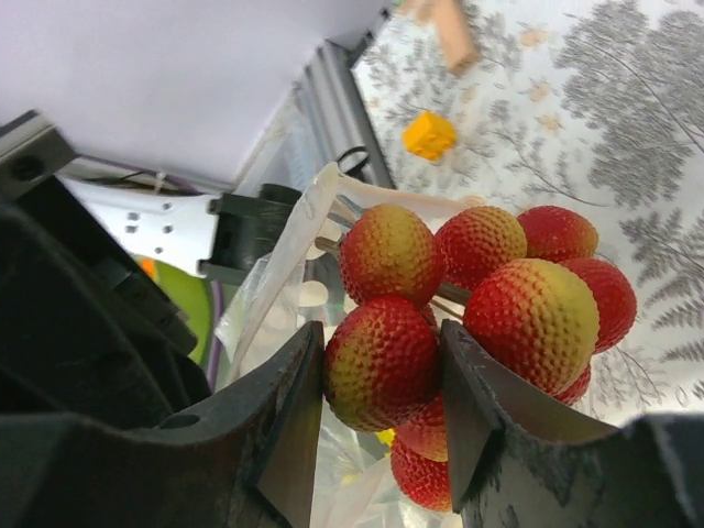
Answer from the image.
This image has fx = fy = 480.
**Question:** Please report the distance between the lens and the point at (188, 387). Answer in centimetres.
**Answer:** 16.4

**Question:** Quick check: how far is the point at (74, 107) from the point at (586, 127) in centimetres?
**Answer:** 58.5

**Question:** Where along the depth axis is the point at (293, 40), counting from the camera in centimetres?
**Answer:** 59.7

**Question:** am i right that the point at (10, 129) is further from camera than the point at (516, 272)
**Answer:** no

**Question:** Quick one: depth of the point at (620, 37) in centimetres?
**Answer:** 28.9

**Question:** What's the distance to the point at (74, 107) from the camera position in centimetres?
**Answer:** 60.2

